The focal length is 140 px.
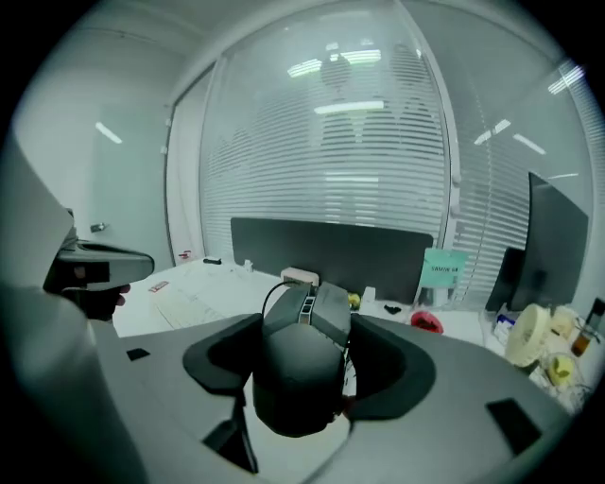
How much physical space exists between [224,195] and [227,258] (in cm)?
38.1

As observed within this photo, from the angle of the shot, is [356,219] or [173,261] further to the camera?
[173,261]

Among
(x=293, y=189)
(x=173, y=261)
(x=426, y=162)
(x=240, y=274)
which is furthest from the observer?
(x=173, y=261)

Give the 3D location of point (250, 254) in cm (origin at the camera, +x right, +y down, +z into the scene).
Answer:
(-25.3, 6.3, 66.5)

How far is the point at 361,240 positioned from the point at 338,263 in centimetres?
11.0

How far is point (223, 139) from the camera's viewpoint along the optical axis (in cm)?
67.9

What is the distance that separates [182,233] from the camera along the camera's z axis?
65.07 inches

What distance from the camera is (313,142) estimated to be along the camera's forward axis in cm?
48.8

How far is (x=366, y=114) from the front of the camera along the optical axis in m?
0.385

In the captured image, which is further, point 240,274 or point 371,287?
point 240,274

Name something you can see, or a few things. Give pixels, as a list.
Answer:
- dark grey computer mouse (298,364)

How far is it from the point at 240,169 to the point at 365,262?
0.722 metres

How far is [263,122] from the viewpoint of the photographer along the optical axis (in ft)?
1.828

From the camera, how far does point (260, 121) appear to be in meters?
0.561

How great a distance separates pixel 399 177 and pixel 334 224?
0.271 m

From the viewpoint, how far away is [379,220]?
445 millimetres

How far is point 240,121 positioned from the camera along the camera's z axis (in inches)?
23.94

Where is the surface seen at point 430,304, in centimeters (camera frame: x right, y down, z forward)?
(42.0, 20.9, 35.7)
